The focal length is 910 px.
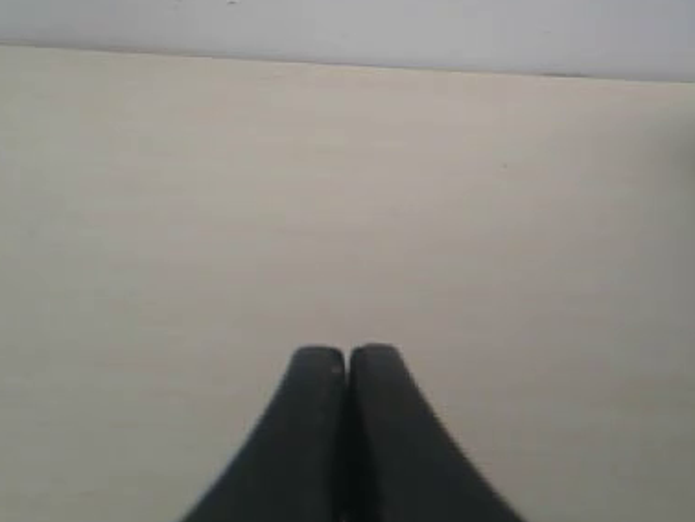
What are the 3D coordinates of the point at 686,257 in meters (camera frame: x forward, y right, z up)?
(0.491, 0.181, 0.003)

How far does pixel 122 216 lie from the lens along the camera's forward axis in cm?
50.0

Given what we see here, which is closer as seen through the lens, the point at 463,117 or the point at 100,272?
the point at 100,272

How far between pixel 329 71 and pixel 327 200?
17.4 cm

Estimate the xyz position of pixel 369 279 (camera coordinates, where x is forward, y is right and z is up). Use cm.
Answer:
(46.4, 1.1, -0.9)

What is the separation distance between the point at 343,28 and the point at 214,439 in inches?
14.41

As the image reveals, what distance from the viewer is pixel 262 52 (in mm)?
667

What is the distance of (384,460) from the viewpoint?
90mm

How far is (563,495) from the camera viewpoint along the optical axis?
363 millimetres

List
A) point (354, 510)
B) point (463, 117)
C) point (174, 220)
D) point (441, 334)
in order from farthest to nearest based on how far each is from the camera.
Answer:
point (463, 117) → point (174, 220) → point (441, 334) → point (354, 510)

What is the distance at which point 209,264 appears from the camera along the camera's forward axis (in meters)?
0.468

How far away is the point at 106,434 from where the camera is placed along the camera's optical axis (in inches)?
14.87

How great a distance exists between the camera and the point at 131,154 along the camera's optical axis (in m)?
0.553

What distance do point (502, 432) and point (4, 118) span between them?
0.383 m

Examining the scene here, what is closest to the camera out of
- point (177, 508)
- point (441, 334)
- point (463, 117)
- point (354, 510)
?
point (354, 510)

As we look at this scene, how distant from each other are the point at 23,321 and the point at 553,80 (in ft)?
1.351

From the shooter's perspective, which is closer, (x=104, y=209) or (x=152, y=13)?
(x=104, y=209)

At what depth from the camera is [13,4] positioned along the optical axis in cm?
65.4

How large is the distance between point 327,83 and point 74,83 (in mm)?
177

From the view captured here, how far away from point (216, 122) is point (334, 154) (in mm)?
86

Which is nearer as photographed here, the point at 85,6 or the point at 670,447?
the point at 670,447

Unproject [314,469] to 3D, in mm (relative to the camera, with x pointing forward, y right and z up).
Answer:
(88, -3, -19)

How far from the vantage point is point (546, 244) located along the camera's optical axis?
1.623 feet
